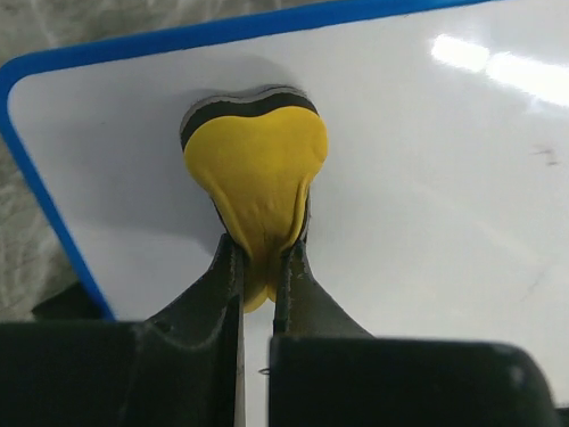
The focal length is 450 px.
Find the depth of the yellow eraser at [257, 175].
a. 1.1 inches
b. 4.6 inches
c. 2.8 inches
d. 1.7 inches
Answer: b
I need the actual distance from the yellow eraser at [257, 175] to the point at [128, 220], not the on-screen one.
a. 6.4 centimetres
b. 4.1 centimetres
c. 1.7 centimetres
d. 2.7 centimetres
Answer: a
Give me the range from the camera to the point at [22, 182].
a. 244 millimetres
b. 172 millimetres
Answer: b
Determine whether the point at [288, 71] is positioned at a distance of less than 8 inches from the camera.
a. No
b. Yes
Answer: b
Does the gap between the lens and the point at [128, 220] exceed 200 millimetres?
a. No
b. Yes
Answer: a
